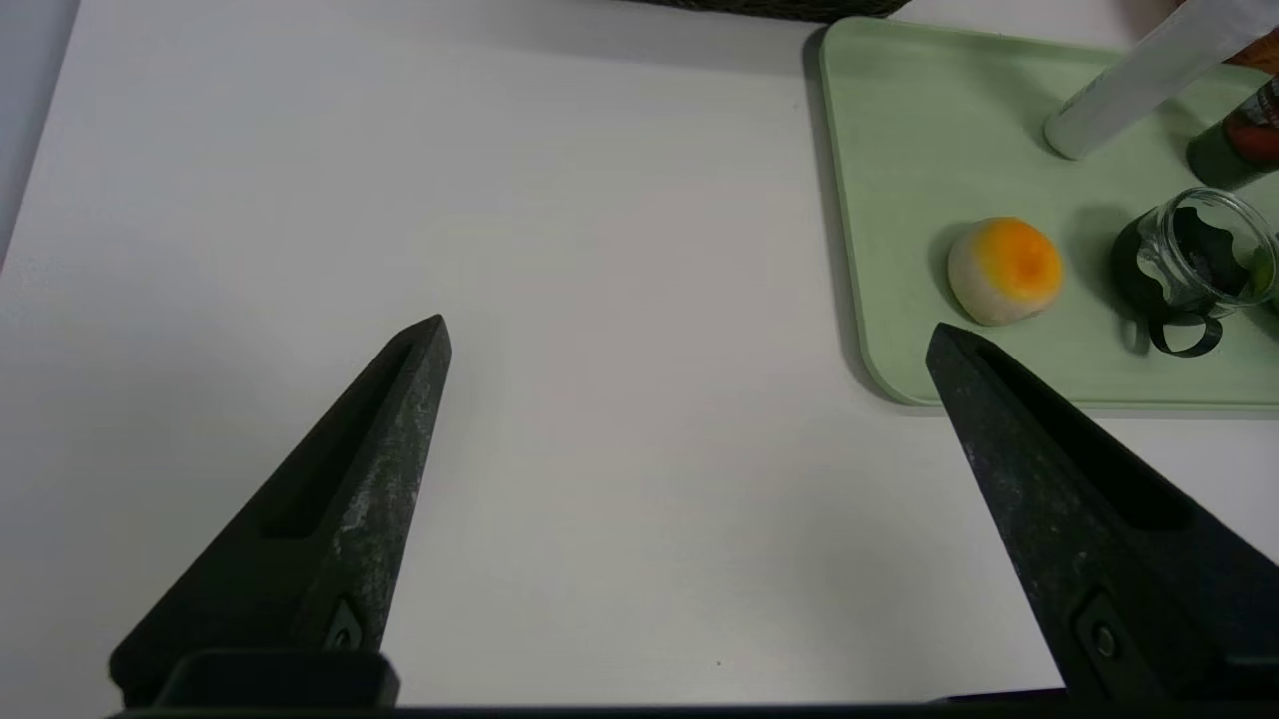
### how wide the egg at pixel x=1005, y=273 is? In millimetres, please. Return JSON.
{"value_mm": 62}

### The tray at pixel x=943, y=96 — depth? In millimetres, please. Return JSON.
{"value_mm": 431}

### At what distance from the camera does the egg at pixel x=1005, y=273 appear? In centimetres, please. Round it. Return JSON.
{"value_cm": 35}

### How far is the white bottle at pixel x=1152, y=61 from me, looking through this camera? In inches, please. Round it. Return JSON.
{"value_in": 14}

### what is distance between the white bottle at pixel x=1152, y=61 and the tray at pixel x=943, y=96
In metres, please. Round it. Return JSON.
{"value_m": 0.11}

